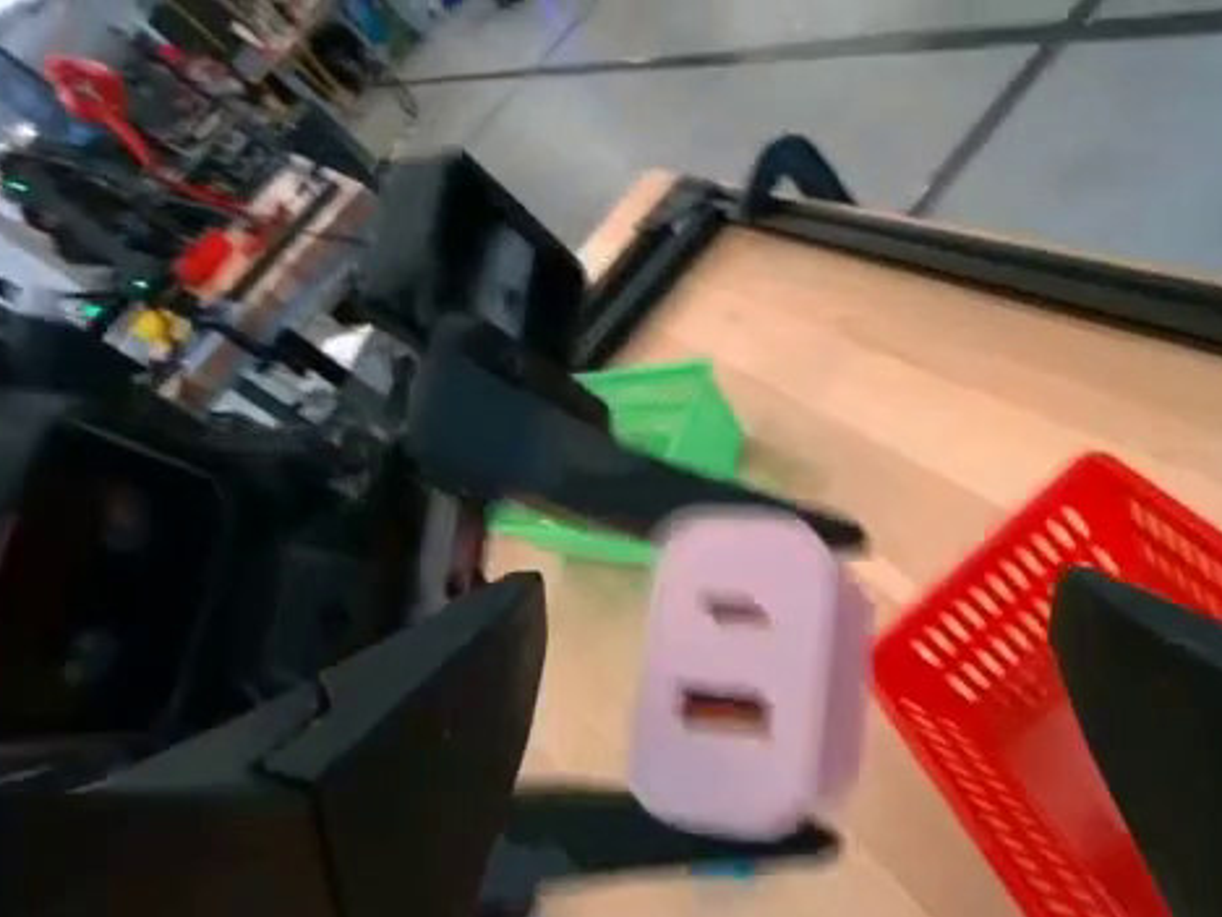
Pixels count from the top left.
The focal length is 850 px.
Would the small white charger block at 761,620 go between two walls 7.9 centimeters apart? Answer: yep
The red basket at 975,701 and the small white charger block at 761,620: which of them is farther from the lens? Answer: the red basket
